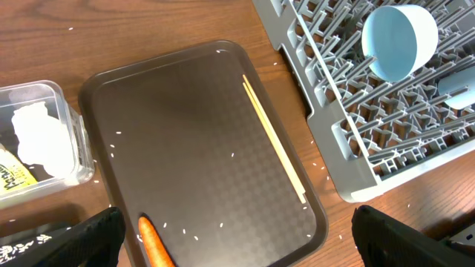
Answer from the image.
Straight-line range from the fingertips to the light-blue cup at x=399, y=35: 40.3 centimetres.
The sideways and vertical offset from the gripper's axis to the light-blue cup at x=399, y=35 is 24.2 centimetres right and 4.6 centimetres up.
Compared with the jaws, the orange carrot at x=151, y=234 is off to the left.
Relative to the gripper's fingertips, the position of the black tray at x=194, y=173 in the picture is higher.
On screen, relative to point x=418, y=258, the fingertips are higher.
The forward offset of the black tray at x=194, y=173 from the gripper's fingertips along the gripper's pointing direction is 25.3 centimetres.
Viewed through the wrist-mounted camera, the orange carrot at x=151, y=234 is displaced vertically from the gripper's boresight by 21.1 centimetres down.
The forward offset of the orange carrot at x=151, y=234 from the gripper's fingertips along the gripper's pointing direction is 17.6 centimetres.
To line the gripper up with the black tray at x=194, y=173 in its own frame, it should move 7.4 centimetres left and 15.8 centimetres down.
